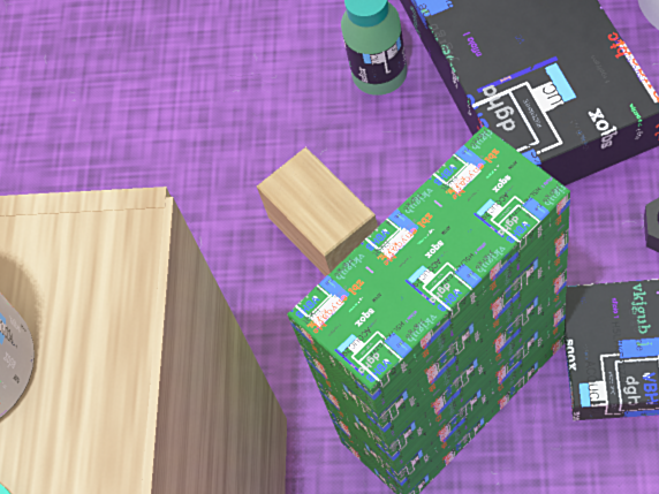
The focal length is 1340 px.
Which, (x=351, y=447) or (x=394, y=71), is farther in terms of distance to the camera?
(x=394, y=71)

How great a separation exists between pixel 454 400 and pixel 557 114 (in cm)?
23.7

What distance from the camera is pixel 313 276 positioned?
0.94m

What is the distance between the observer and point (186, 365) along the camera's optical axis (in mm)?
628

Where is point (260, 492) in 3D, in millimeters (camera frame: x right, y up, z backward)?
(-41, -146, -796)

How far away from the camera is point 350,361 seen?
67.8cm

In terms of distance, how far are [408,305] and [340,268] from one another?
0.04 metres

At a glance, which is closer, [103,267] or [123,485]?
[123,485]

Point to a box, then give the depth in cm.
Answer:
(440, 312), 68.2 cm

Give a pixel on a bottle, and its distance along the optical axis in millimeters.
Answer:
(373, 39), 944 millimeters

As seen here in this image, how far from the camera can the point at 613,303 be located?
2.867 ft

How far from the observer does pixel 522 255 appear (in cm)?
71.2

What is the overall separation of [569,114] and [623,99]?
0.04 m

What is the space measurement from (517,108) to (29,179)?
371 mm

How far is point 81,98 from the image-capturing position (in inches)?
40.95

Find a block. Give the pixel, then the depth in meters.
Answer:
(316, 211), 0.910 meters

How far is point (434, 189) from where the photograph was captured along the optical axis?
71.4 cm

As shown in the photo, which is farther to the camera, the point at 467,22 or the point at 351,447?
the point at 467,22

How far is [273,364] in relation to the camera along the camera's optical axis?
0.92 meters

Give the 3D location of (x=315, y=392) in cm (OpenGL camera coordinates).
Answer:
(-1.0, -9.8, -90.6)
